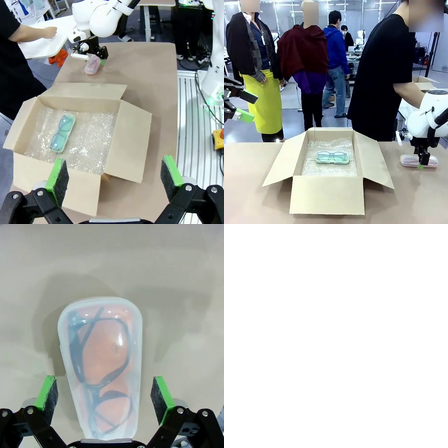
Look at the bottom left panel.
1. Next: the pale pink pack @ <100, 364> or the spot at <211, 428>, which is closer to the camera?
spot at <211, 428>
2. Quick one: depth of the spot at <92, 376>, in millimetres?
151
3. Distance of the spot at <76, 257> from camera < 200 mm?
Yes.
